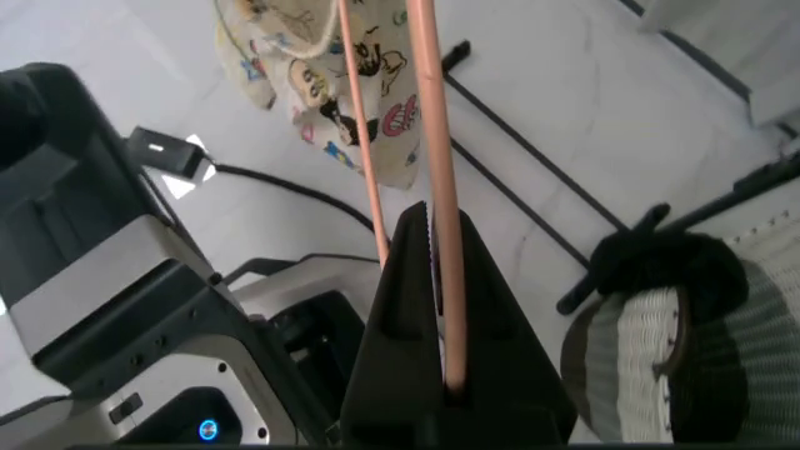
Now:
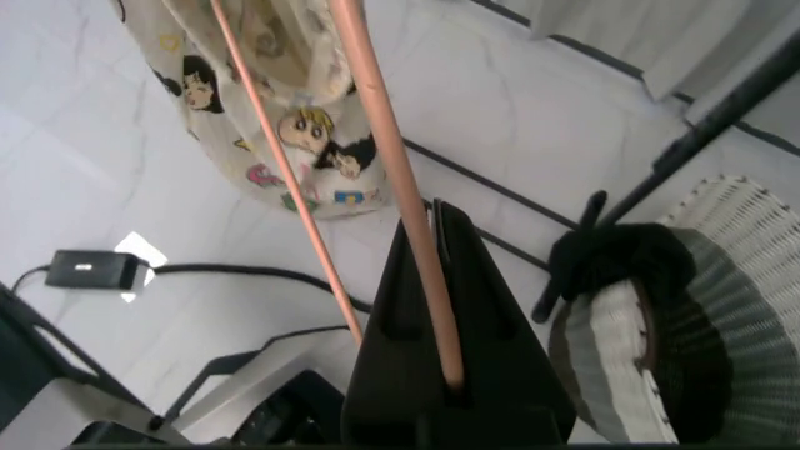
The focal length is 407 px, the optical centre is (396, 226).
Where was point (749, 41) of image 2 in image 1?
out of view
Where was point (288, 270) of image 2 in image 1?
[336, 199]
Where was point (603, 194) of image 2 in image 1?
[666, 207]
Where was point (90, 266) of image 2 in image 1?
[161, 149]
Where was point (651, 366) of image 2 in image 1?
[670, 374]
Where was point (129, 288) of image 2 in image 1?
[190, 177]
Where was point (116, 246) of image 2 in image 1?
[186, 138]
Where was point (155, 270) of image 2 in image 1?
[216, 167]
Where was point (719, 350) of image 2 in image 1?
[739, 389]
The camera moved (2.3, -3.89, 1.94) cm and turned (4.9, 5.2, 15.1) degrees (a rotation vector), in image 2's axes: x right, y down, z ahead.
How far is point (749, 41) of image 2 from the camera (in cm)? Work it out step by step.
In image 1: out of view, so can't triangulate
Depth by eye ≈ 95.5 cm
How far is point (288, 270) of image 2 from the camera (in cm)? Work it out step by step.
In image 1: (336, 199)
Lens distortion: small
With the camera's turn undone = (336, 199) rotated by (-4.9, -5.2, -15.1) degrees = (298, 255)
Disparity in y = 255 - 270 = -15 px
Pixels from centre = 255 - 226 = 29 px
Depth = (focal length · move down - pixels from centre · move ahead) / disparity = (407 · (-3.89) - 29 · 1.94) / (-15) = (-1583.23 - 56.26) / (-15) = -1639.49 / (-15) = 109.3 cm
